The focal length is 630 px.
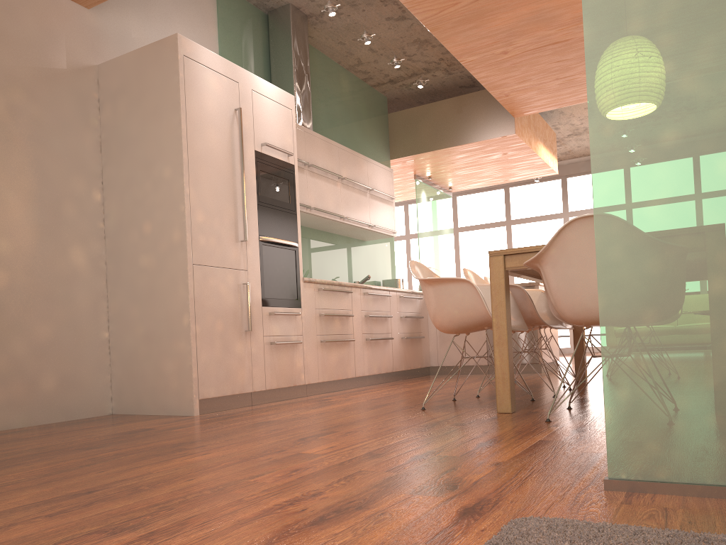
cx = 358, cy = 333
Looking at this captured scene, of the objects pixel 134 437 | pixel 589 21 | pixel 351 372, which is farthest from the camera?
pixel 351 372

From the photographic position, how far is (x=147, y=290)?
12.7 ft

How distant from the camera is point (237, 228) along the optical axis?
411cm

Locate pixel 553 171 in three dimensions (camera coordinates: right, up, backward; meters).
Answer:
(2.69, 2.24, -8.65)

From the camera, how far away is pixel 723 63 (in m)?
1.38

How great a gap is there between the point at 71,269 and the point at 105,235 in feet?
1.14

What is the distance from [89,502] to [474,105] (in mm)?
6654

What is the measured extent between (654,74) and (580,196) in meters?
10.1

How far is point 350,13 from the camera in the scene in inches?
226

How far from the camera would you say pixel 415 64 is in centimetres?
685

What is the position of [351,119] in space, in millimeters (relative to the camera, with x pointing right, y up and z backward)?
(-78, 2366, -6931)

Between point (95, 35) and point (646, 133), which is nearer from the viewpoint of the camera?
point (646, 133)

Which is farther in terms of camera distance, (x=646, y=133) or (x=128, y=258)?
(x=128, y=258)

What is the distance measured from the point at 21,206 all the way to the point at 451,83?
537cm

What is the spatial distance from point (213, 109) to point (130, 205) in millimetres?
801

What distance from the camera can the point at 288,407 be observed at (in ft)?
12.9

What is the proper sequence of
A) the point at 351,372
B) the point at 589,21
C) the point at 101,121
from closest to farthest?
the point at 589,21 < the point at 101,121 < the point at 351,372

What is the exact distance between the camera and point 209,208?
153 inches

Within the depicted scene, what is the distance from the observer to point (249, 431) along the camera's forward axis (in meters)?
2.88

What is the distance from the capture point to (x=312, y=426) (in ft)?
9.76

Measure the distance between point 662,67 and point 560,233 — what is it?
122 cm

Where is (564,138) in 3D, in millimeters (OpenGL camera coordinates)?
(3208, 3023, -9728)

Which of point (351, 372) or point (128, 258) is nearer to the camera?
point (128, 258)
